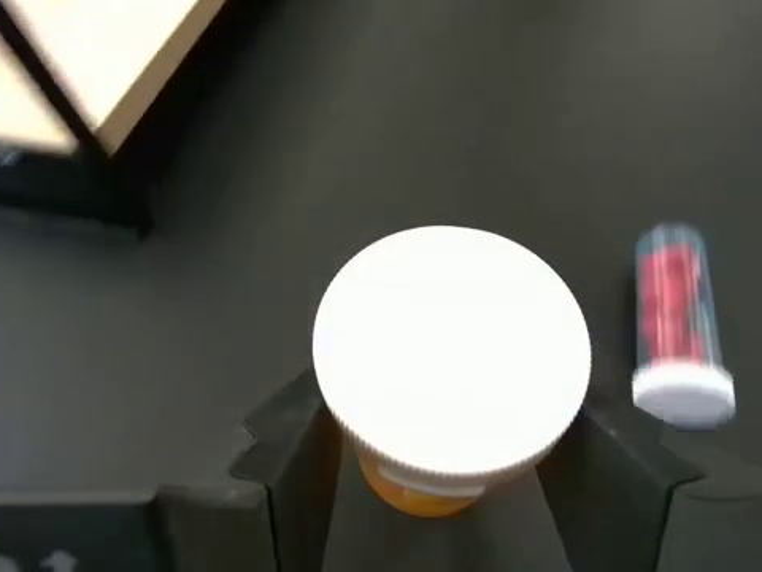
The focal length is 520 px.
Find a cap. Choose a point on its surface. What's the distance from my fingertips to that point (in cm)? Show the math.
Where the fingertips would meet: pixel (436, 380), depth: about 11.0 cm
Cap: pixel (453, 334), depth: about 8.3 cm
Ahead = object depth - fingertip depth = 8.3 - 11.0 = -2.7 cm
Right of the fingertips: about 0.0 cm
Down from the fingertips: about -1.2 cm
Total distance = sqrt(ahead^2 + right^2 + down^2) = sqrt((-2.7)^2 + 0.0^2 + (-1.2)^2) = 3.0 cm
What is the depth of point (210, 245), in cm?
20.6
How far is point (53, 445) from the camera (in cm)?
16.6
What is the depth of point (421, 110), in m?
0.24
